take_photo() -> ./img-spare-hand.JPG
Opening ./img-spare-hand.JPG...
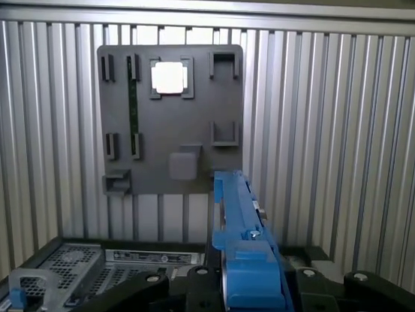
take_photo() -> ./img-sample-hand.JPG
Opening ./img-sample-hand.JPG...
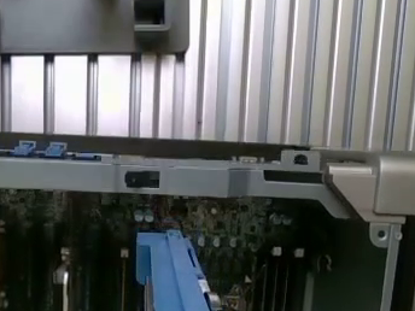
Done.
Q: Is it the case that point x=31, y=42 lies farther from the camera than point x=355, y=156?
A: Yes
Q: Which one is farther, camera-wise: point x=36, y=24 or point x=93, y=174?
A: In terms of distance to the camera, between point x=36, y=24 and point x=93, y=174 the larger belongs to point x=36, y=24.
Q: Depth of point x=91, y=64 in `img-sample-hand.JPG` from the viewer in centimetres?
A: The photo places point x=91, y=64 in `img-sample-hand.JPG` at a depth of 43.1 cm.
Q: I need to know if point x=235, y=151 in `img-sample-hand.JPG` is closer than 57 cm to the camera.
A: Yes
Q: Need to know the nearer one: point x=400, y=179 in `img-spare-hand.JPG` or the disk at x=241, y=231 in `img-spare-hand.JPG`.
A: Comparing point x=400, y=179 in `img-spare-hand.JPG` with the disk at x=241, y=231 in `img-spare-hand.JPG`, the nearer to the camera is the disk at x=241, y=231 in `img-spare-hand.JPG`.
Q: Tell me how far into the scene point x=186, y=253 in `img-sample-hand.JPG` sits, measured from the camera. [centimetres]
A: Seen from the camera, point x=186, y=253 in `img-sample-hand.JPG` lies at a depth of 22.0 cm.
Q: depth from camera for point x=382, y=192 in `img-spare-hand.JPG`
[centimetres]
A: Along the camera's viewing axis, point x=382, y=192 in `img-spare-hand.JPG` is 45.3 cm out.
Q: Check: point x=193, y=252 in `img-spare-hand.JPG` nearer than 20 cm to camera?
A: No
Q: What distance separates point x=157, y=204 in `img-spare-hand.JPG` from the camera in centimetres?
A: Measured from the camera, point x=157, y=204 in `img-spare-hand.JPG` is 45.4 cm away.
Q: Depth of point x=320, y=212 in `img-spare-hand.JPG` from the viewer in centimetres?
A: The camera is separated from point x=320, y=212 in `img-spare-hand.JPG` by 45.6 cm.
